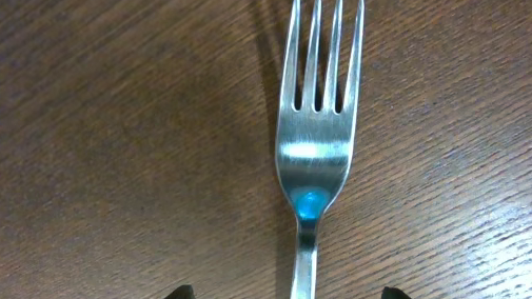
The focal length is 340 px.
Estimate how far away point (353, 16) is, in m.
0.11
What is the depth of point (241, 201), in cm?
12.6
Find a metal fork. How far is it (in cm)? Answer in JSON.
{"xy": [315, 148], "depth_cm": 11.5}
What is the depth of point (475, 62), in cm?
10.9
